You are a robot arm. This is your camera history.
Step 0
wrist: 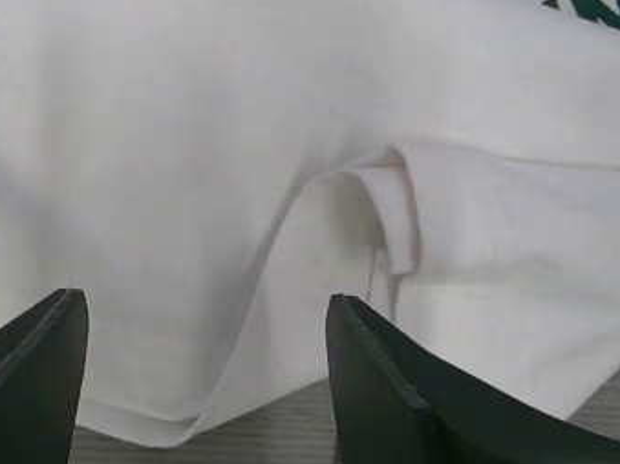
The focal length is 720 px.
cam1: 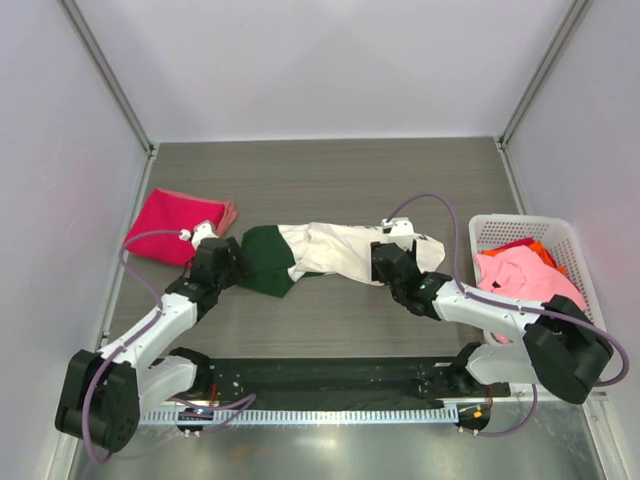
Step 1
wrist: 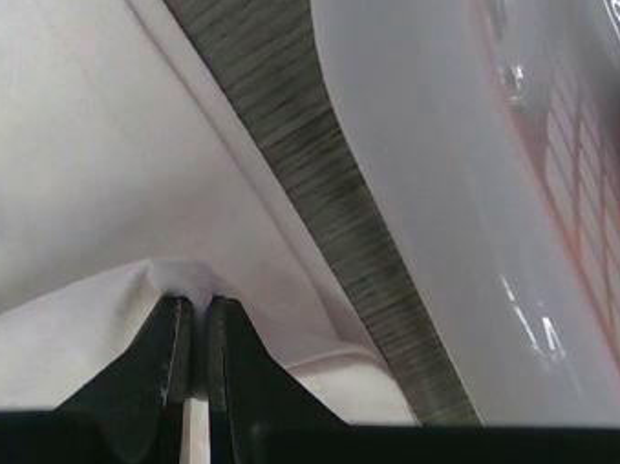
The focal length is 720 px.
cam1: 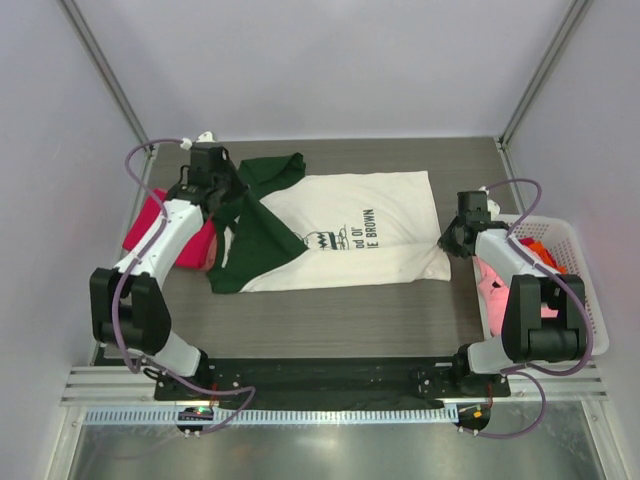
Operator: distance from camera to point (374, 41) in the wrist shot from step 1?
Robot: The picture puts point (374, 41) in the wrist shot from step 1 at a depth of 6.3 cm.
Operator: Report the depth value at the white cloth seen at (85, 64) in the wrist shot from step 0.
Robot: From where the picture was taken, the white cloth seen at (85, 64) in the wrist shot from step 0 is about 19.0 cm away.
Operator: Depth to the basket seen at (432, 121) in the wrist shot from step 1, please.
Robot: Along the camera's viewing axis, the basket seen at (432, 121) in the wrist shot from step 1 is 6.6 cm out.
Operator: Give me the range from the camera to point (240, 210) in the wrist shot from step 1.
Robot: The estimated depth of point (240, 210) in the wrist shot from step 1 from the camera is 18.4 cm.
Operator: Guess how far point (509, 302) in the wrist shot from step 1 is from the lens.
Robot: Point (509, 302) in the wrist shot from step 1 is at a depth of 7.1 cm.
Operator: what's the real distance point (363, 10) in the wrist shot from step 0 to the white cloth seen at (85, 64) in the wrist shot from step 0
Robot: The vector from point (363, 10) in the wrist shot from step 0 to the white cloth seen at (85, 64) in the wrist shot from step 0 has a length of 7.7 cm.
